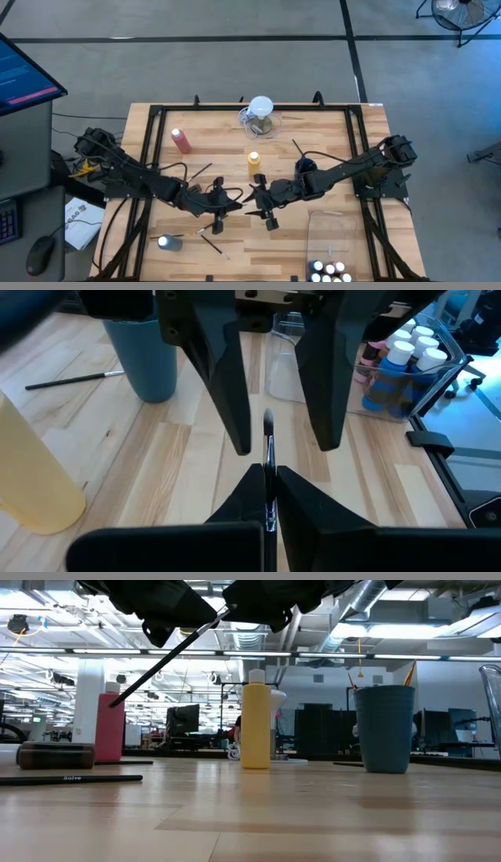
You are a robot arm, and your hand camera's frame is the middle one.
point 154,338 → point 424,353 length (centimetres) = 34
point 362,439 depth from viewpoint (centimetres) = 35
deeper object, point 176,405 vs point 154,338 = point 176,405
distance between point 138,455 and point 450,507 (centimetres) = 37
